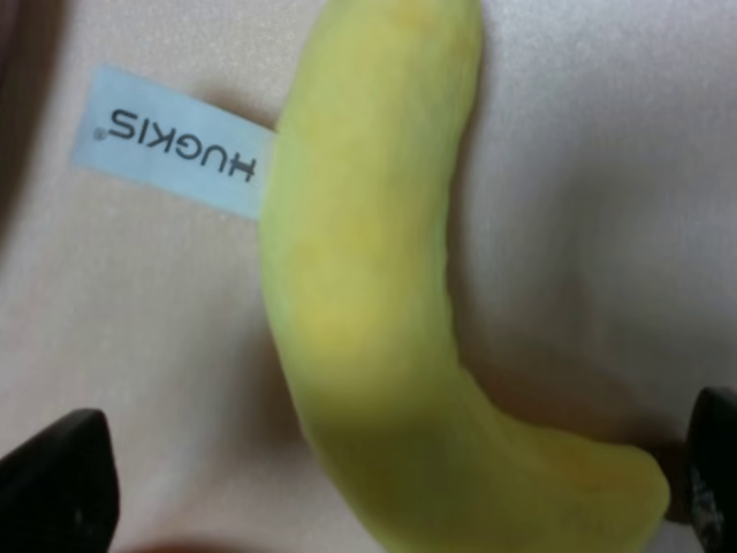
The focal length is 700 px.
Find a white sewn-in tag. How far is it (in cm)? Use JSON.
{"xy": [146, 133], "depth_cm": 14.3}
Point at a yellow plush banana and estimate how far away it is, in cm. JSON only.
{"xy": [441, 472], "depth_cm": 15.9}
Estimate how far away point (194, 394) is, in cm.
19.6
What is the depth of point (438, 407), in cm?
15.7
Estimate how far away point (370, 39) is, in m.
0.146
